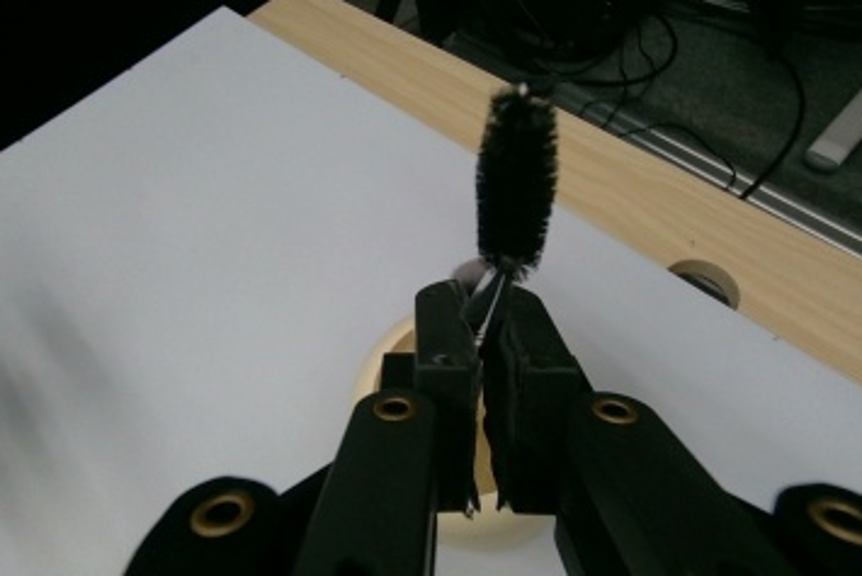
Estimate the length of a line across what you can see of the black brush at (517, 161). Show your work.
Real size ≈ 3.7 cm
Edges: (505, 299), (524, 84)
Apparent size = √((524 − 505)² + (299 − 84)²) = 216 px
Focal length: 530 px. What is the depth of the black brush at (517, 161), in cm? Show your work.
Distance = focal length × real size / apparent size = 530 × 3.7 / 216 = 9.1 cm
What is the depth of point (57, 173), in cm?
47.2
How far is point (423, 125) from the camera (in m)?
0.432
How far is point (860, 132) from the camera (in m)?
1.093
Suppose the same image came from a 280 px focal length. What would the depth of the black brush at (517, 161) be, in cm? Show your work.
Distance = focal length × real size / apparent size = 280 × 3.7 / 216 = 4.8 cm
